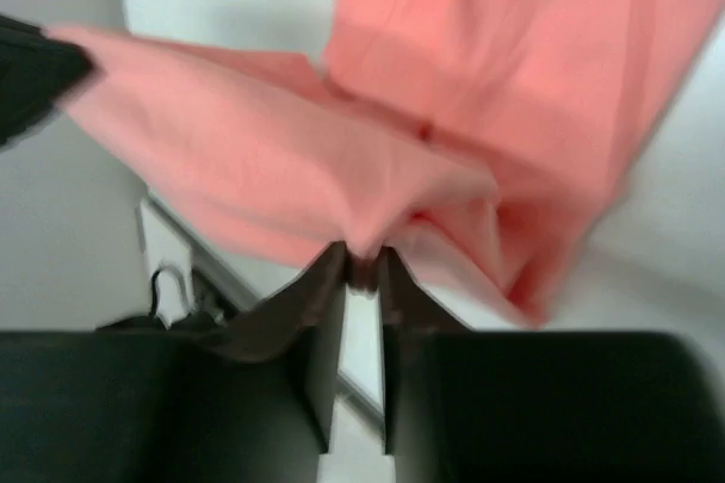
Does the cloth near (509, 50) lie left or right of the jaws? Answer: right
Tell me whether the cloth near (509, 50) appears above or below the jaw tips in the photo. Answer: above
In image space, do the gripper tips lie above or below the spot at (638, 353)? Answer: above
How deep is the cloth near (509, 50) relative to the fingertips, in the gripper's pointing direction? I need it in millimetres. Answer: 123 mm
